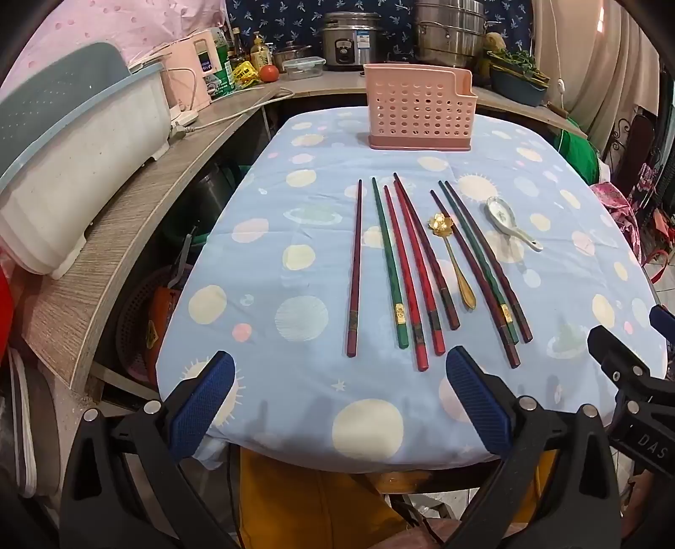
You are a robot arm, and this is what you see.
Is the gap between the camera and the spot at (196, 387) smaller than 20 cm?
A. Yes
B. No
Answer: A
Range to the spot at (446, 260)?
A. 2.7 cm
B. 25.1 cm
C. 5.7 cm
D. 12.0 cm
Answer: B
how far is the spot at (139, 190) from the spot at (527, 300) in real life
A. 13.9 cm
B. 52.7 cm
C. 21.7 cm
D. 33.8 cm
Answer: B
